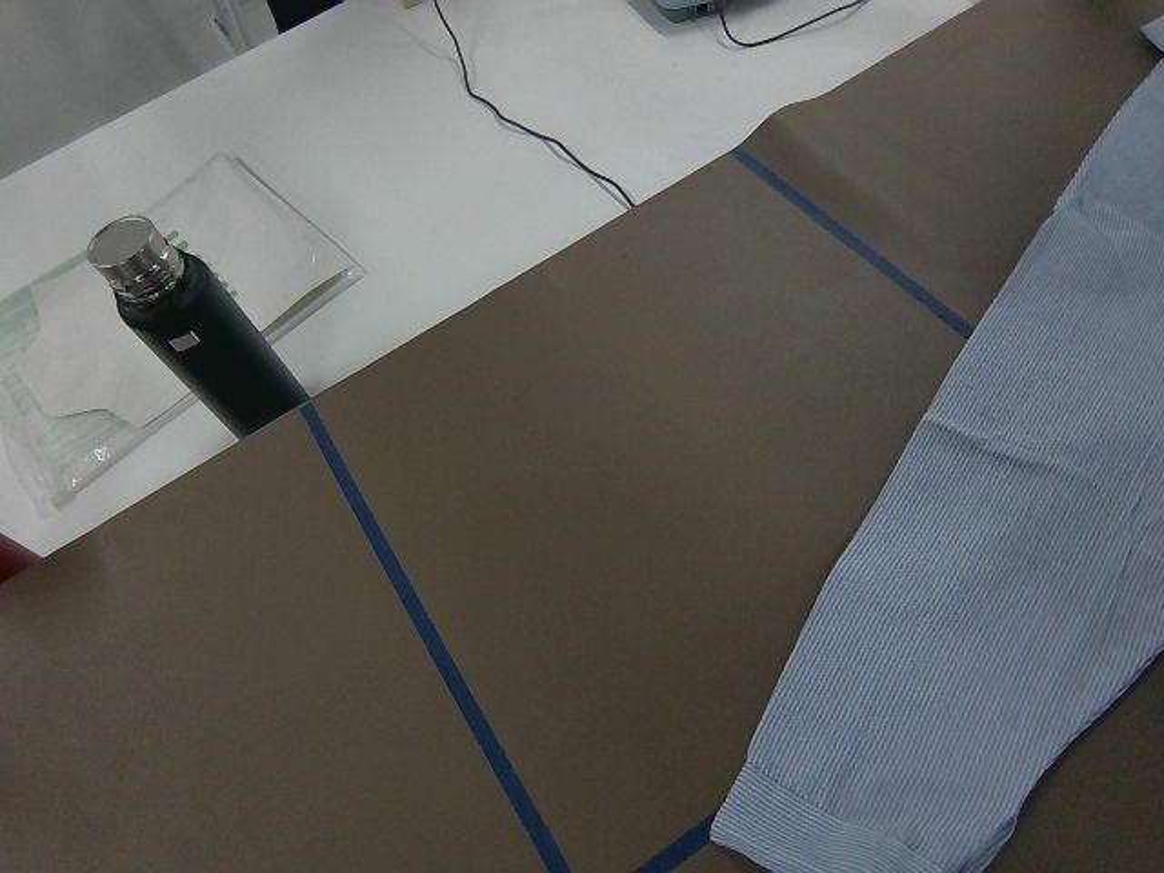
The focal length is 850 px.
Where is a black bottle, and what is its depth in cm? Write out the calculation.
Location: (175, 304)
Edge pixels: (159, 357), (226, 293)
Apparent size = √((226 − 159)² + (357 − 293)²) = 93 px
True size ≈ 6.7 cm
Depth = focal length × true size / apparent size = 850 × 6.7 / 93 = 61.2 cm
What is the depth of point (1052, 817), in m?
0.413
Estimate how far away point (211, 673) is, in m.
0.530
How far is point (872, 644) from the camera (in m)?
0.469
